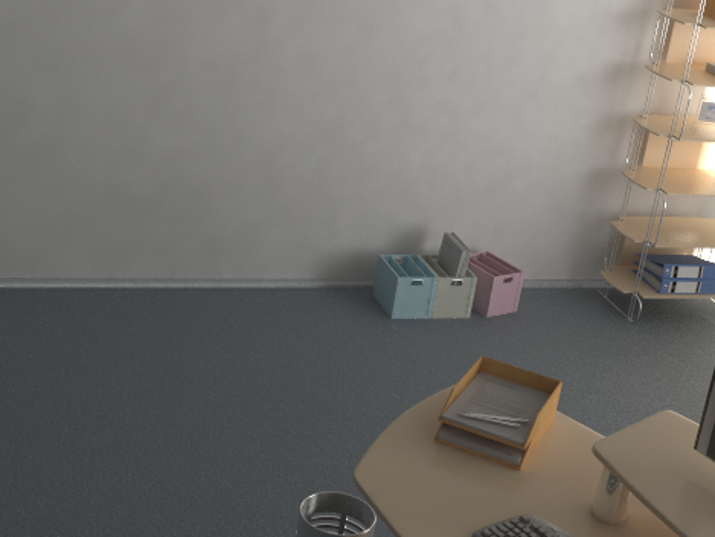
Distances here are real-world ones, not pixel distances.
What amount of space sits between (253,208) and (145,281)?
552 mm

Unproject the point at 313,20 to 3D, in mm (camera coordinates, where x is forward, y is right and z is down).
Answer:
(5506, -182, -1019)

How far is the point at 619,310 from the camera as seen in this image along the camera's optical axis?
6.26 meters

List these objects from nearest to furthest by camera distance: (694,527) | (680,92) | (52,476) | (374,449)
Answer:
(694,527)
(374,449)
(52,476)
(680,92)

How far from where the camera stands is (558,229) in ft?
20.7

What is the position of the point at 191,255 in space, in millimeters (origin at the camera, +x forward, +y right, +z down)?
(5768, -709, -57)

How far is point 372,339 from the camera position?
18.4ft

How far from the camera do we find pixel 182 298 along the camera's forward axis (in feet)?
18.7

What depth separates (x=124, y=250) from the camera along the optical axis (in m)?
5.66

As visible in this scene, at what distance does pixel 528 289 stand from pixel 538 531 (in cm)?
336

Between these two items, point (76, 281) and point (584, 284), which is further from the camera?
point (584, 284)

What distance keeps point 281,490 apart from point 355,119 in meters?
1.89

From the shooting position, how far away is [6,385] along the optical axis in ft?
15.8

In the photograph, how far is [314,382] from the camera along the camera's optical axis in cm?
517

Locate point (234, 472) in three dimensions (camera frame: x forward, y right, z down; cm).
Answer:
(451, -41, 67)

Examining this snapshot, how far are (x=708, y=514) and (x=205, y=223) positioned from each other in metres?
3.19

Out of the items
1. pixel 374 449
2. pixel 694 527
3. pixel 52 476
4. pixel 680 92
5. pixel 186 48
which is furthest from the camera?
pixel 680 92

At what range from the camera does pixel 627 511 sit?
10.4 feet

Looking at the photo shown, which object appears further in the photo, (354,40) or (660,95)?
(660,95)

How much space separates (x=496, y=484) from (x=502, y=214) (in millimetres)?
3050

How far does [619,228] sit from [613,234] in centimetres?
27

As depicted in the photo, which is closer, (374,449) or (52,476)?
(374,449)

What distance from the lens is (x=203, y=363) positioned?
5173mm
